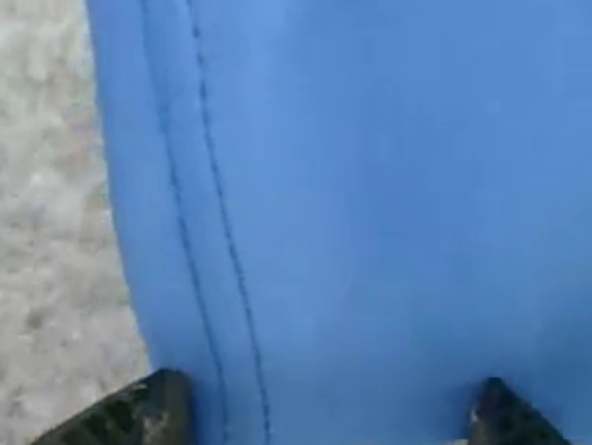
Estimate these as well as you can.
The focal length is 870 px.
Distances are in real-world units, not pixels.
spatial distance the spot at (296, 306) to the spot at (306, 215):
1.4 cm
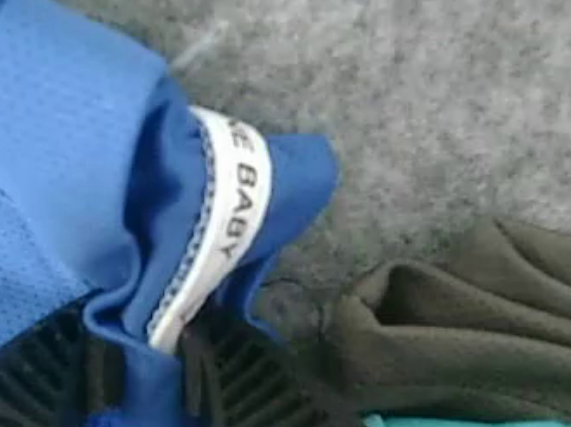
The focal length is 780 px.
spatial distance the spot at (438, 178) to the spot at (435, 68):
1.7 cm
